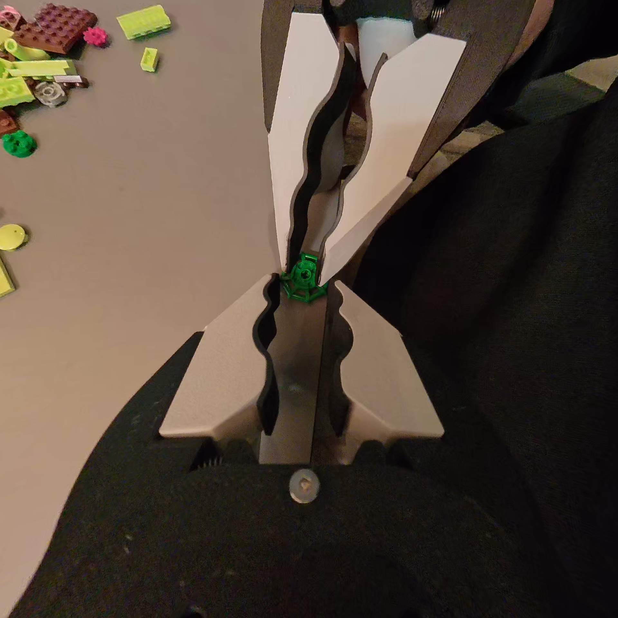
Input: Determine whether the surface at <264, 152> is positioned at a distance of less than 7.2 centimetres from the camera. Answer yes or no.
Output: No
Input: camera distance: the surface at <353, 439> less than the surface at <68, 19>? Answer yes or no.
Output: Yes
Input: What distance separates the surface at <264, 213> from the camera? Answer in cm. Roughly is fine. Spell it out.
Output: Sixteen centimetres
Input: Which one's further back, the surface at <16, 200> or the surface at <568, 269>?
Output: The surface at <16, 200>
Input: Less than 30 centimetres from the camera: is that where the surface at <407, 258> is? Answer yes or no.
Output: Yes
